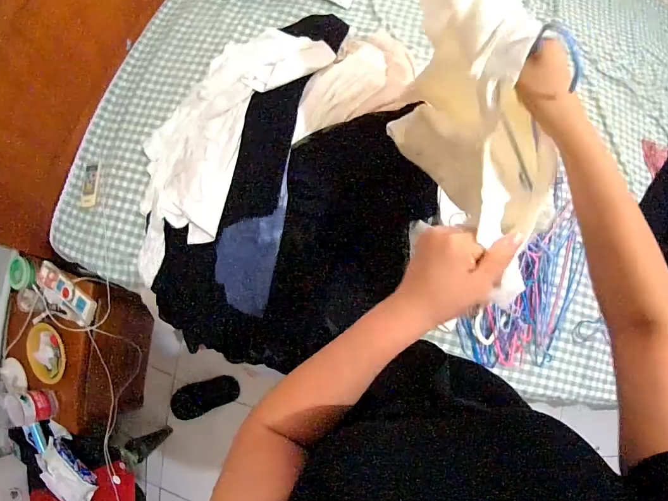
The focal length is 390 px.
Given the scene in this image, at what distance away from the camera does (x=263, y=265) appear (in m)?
0.787

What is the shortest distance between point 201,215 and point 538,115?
0.695 meters

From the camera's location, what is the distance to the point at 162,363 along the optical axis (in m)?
1.223

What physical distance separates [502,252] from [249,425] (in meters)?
0.299

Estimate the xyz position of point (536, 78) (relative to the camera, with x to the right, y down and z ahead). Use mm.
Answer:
(172, -152, 284)

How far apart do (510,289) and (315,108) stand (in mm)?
552

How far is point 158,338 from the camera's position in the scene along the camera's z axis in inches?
49.07

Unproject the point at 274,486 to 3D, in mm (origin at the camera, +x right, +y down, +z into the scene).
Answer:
(-54, 180, 259)

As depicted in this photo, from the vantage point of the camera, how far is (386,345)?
0.345m

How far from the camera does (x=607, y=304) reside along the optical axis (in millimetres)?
298

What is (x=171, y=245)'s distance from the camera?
2.769ft

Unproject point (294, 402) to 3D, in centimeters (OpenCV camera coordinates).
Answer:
(-4.3, 14.5, 35.4)

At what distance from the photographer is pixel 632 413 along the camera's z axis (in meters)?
0.246

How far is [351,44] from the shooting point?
0.916 metres

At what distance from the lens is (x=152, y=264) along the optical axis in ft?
2.774

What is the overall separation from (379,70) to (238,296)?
59.9 centimetres
